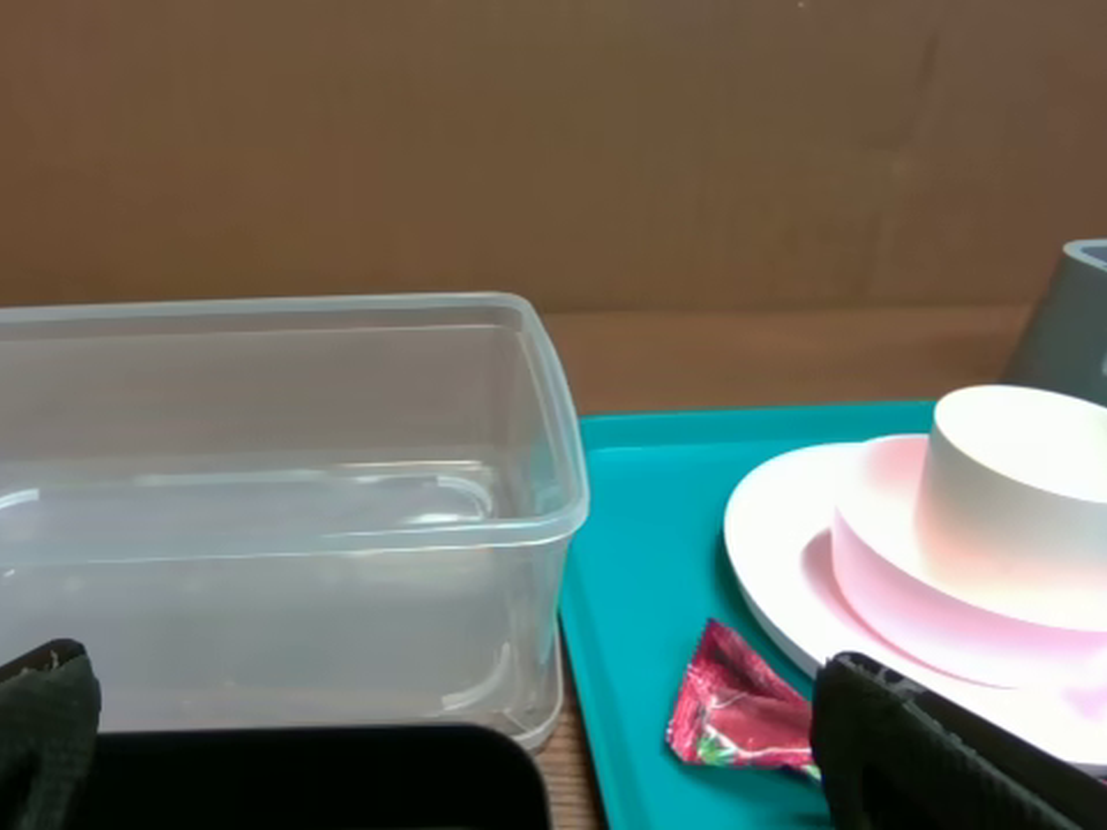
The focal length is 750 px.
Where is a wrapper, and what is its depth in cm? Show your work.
Position in the image: (732, 706)
Edge pixels: (741, 766), (756, 652)
Apparent size = √((756 − 741)² + (766 − 652)²) = 115 px
Actual size ≈ 4.0 cm
Distance from the camera = focal length × actual size ÷ apparent size = 750 × 4.0 ÷ 115 = 26.1 cm
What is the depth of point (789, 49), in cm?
52.2
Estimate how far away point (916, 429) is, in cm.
43.6
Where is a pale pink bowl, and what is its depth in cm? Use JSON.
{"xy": [1011, 586], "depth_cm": 26.4}
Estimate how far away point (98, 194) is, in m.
0.573
